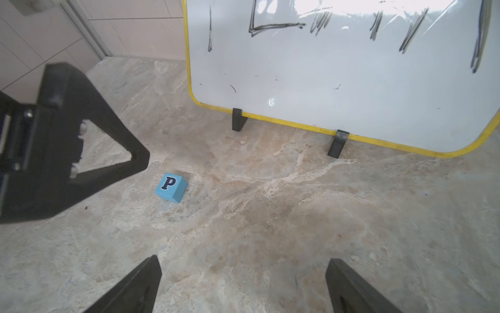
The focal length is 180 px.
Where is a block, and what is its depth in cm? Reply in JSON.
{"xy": [172, 186], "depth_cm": 22.5}
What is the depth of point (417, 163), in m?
0.205
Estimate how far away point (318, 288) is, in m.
0.162
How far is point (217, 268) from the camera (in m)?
0.185
